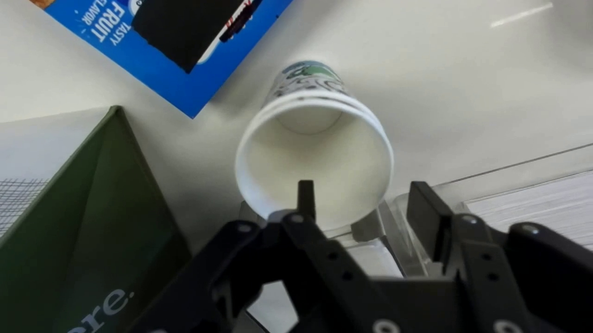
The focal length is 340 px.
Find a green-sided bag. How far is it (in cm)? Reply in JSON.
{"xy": [102, 222], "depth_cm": 29.4}
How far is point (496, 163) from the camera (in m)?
0.341
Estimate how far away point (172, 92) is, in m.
0.252
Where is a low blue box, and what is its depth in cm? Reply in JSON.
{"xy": [138, 59], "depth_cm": 23.8}
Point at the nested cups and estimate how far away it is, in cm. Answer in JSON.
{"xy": [314, 152], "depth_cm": 27.1}
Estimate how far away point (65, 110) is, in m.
0.306
